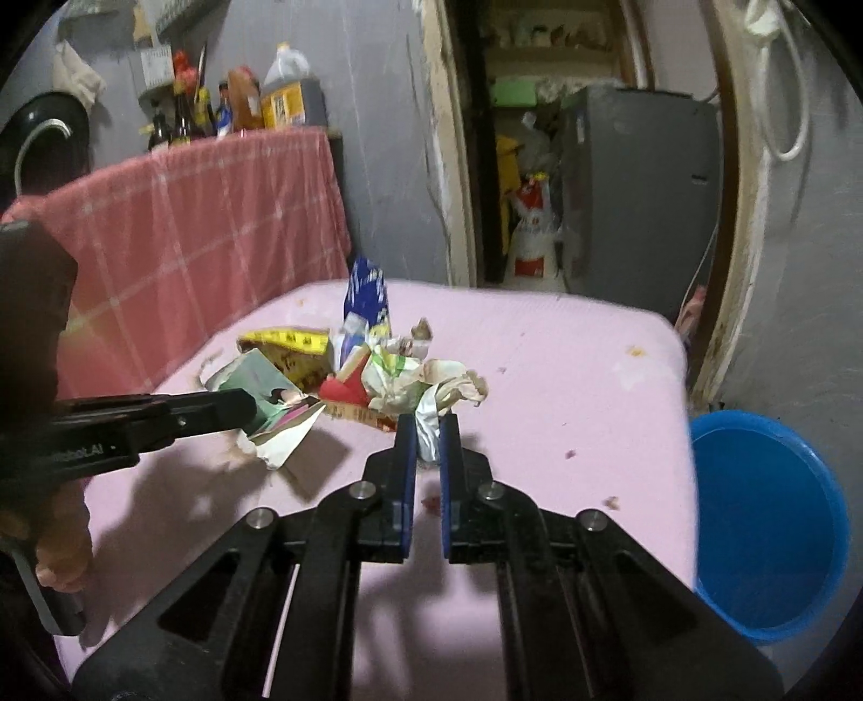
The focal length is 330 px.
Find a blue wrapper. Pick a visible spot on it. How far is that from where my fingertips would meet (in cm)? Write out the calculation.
Where the fingertips would meet: at (428, 434), depth ≈ 12.9 cm
Blue wrapper: at (367, 288), depth ≈ 34.8 cm
Forward = object depth - fingertip depth = 34.8 - 12.9 = 21.9 cm
Right of the fingertips ≈ -6.4 cm
Down from the fingertips ≈ -9.5 cm
Total distance = √(forward² + right² + down²) = √(21.9² + (-6.4)² + (-9.5)²) = 24.7 cm
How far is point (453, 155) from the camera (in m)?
0.596
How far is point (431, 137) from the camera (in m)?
0.582
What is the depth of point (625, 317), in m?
0.250
